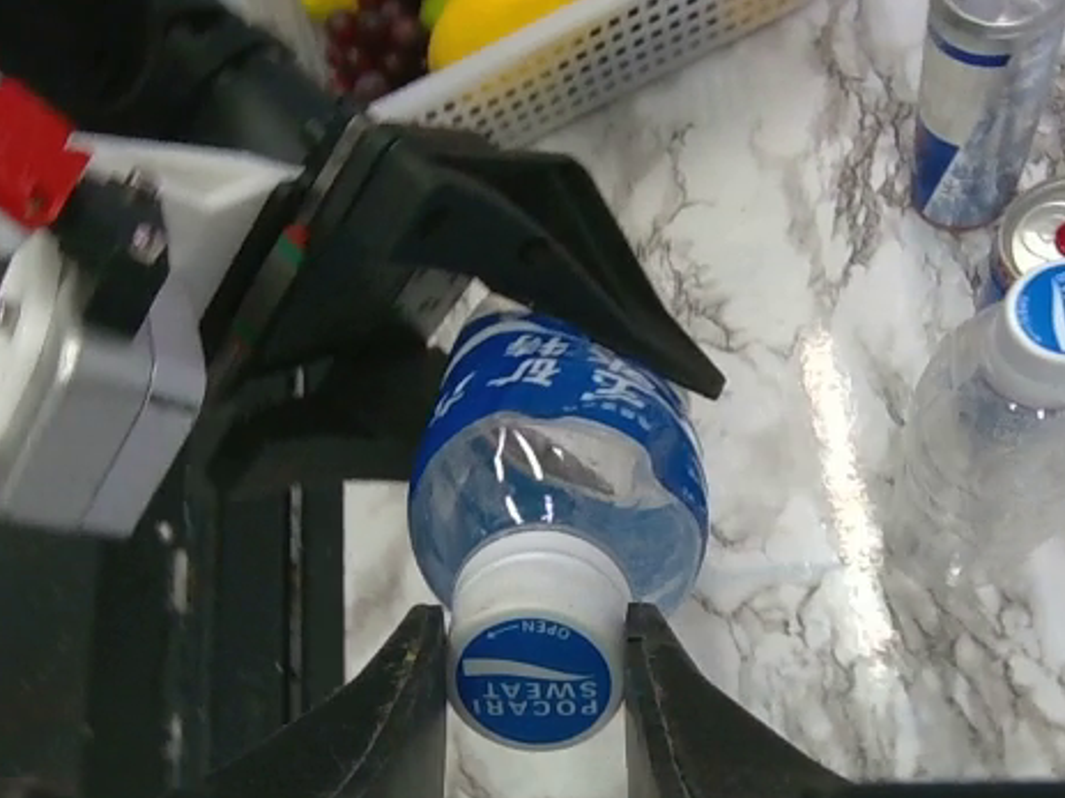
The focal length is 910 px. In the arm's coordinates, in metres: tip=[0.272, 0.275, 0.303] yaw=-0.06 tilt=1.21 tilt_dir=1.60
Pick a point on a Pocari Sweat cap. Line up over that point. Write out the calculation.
Pocari Sweat cap: at (537, 663)
Going straight down, the gripper lands at: (541, 625)
Offset right in the image ≈ 0.003 m
Offset up in the image ≈ -0.009 m
Image right, in the arm's axes = (cos(yaw), sin(yaw)) = (cos(-0.06), sin(-0.06)) = (0.998, -0.060)
Image up, in the arm's axes = (-sin(yaw), cos(yaw)) = (0.060, 0.998)
Move = offset right × image right + offset up × image up = 0.003 × (0.998, -0.060) + (-0.009) × (0.060, 0.998) = (0.002, -0.009) m
Goal = tip + move = (0.272, 0.275) + (0.002, -0.009) = (0.274, 0.266) m
Distance to move = √(0.002² + (-0.009)²) = 0.009 m
Already lined up (within 0.02 m)? 0.009 < 0.02, so yes
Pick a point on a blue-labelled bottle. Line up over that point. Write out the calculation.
Blue-labelled bottle: at (550, 467)
Going straight down, the gripper lands at: (541, 625)
Offset right in the image ≈ -0.002 m
Offset up in the image ≈ 0.032 m
Image right, in the arm's axes = (cos(yaw), sin(yaw)) = (cos(-0.06), sin(-0.06)) = (0.998, -0.060)
Image up, in the arm's axes = (-sin(yaw), cos(yaw)) = (0.060, 0.998)
Move = offset right × image right + offset up × image up = -0.002 × (0.998, -0.060) + 0.032 × (0.060, 0.998) = (0.000, 0.032) m
Goal = tip + move = (0.272, 0.275) + (0.000, 0.032) = (0.272, 0.307) m
Distance to move = √(0.000² + 0.032²) = 0.032 m
Already lined up (within 0.02 m)? 0.032 ≥ 0.02, so no
